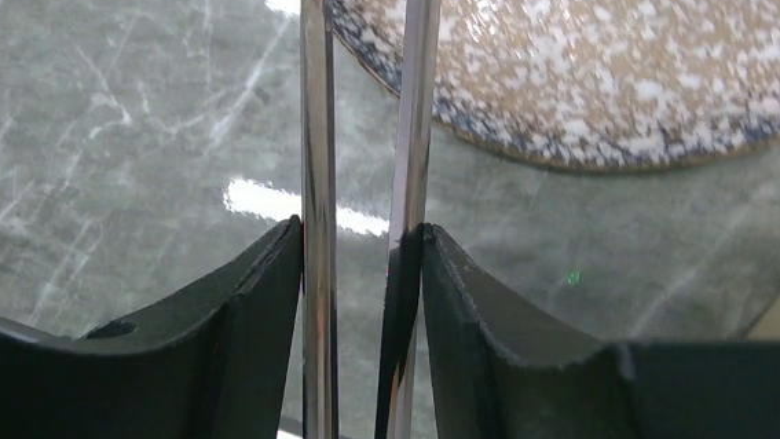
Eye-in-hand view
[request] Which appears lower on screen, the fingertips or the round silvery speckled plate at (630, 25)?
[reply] The fingertips are lower in the frame.
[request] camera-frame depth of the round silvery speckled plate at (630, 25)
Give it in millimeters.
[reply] I'd estimate 207 mm.
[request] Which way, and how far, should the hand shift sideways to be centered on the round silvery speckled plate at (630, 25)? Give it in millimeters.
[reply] Approximately 100 mm right.
